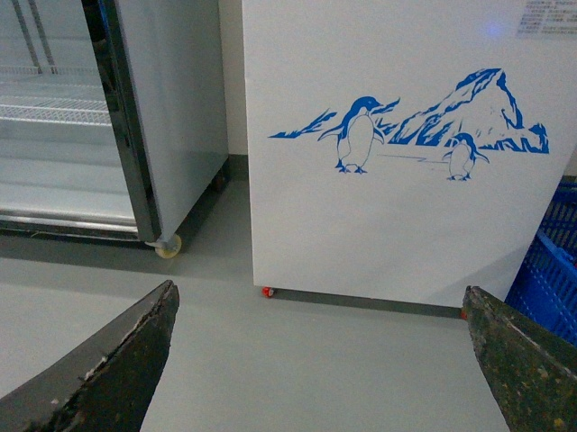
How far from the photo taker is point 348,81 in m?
0.524

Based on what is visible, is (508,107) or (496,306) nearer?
(496,306)

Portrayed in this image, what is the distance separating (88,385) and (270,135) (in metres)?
0.546

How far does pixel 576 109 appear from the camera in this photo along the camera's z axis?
0.491 meters

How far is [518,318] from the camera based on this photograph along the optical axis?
0.083 m

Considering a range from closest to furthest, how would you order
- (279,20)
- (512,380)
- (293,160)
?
1. (512,380)
2. (279,20)
3. (293,160)

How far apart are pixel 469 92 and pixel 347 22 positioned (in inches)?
7.81

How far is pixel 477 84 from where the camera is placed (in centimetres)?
50.0

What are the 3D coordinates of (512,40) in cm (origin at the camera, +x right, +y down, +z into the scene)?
(29.6, -23.8, 47.0)

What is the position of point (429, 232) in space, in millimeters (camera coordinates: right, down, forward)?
(250, 20, 635)

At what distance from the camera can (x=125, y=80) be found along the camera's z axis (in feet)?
2.029

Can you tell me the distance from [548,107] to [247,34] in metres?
0.437

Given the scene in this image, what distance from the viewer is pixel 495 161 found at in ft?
1.807

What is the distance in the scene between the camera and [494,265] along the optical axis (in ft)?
2.155

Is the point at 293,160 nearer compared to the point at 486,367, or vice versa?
the point at 486,367

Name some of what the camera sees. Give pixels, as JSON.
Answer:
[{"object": "glass door", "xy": [136, 118]}]

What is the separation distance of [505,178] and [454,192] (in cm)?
7.6

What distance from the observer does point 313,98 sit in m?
0.543
